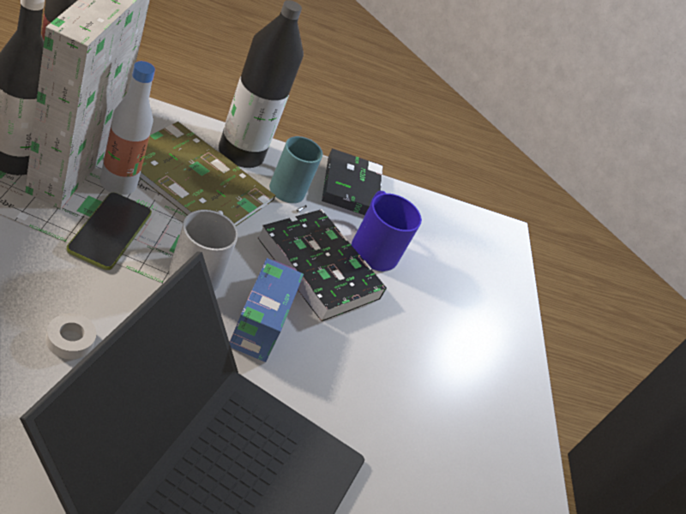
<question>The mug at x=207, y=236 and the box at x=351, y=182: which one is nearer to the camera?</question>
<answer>mug</answer>
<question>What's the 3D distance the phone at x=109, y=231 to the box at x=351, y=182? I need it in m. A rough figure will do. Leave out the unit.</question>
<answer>0.5</answer>
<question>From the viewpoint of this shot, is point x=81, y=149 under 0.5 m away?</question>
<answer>No</answer>
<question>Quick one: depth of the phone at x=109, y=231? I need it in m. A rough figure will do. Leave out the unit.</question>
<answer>1.3</answer>
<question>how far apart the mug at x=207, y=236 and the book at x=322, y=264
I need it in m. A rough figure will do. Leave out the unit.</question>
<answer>0.2</answer>
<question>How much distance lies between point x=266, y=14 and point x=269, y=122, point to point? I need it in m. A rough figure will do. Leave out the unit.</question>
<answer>2.4</answer>
